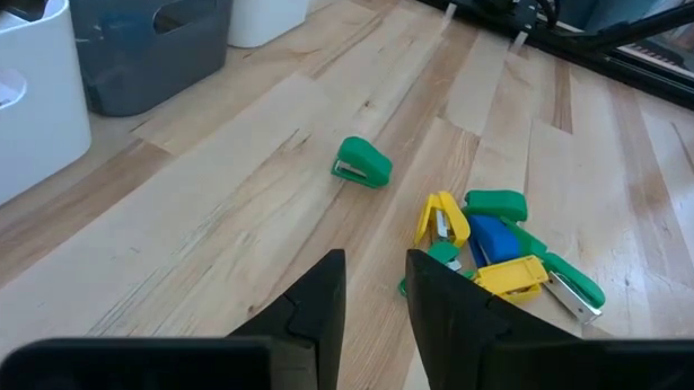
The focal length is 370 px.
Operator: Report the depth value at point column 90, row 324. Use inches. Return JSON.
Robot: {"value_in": 6.0}
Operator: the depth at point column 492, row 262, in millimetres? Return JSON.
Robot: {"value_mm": 209}
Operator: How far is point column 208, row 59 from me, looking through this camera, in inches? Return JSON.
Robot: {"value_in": 11.0}
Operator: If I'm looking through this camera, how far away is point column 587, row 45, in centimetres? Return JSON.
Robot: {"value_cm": 50.0}
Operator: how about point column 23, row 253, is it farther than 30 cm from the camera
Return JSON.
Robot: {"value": false}
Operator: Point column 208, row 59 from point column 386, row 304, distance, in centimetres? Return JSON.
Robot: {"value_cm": 22.3}
